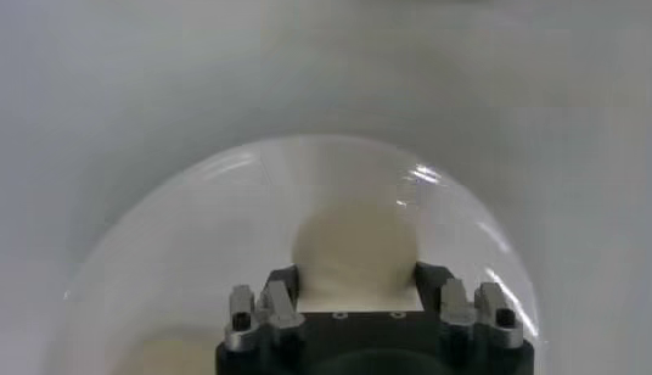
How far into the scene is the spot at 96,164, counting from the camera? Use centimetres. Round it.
26 centimetres
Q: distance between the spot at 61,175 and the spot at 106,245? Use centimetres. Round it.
6 centimetres
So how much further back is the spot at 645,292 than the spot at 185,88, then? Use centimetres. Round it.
7 centimetres
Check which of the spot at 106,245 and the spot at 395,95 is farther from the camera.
the spot at 395,95
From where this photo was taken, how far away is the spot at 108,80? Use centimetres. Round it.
26 centimetres
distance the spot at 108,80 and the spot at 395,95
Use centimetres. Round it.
19 centimetres
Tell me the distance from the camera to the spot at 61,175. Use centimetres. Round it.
26 centimetres
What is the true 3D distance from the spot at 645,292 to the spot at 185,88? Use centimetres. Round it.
41 centimetres
